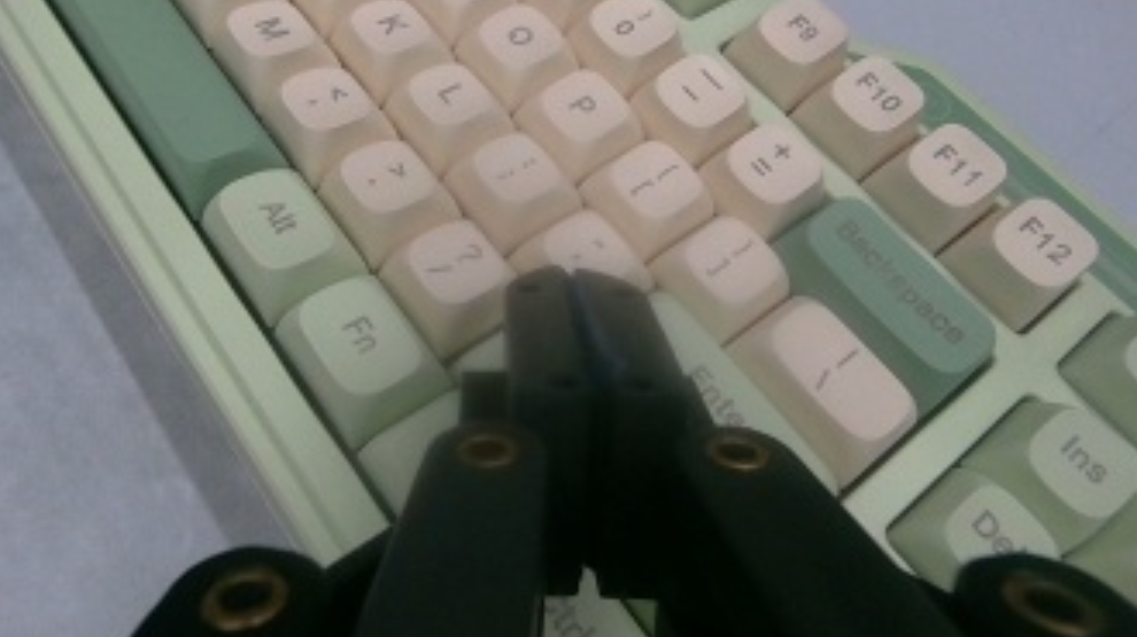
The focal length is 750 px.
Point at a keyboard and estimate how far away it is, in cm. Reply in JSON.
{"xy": [391, 101], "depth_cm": 13.1}
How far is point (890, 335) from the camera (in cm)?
11.6
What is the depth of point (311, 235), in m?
0.113
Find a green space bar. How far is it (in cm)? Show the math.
Pixel: (208, 146)
Edges: (89, 65), (173, 9)
Apparent size = sqrt((173 - 89)^2 + (65 - 9)^2) = 101 px
Actual size: about 1.7 cm
Depth = focal length * actual size / apparent size = 750 * 1.7 / 101 = 12.6 cm
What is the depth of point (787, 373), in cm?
11.3
